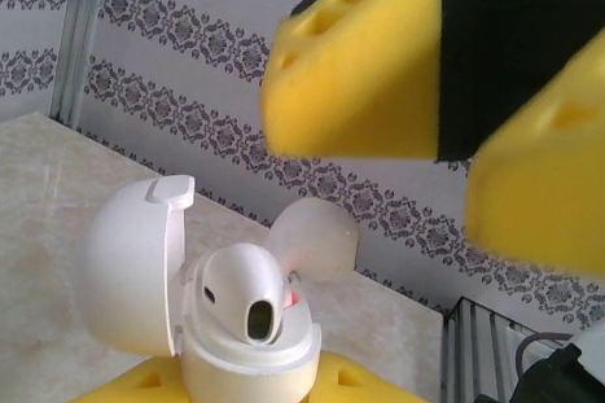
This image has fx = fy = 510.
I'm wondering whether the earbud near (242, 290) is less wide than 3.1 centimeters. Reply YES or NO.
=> YES
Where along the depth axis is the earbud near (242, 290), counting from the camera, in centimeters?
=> 7.2 centimeters
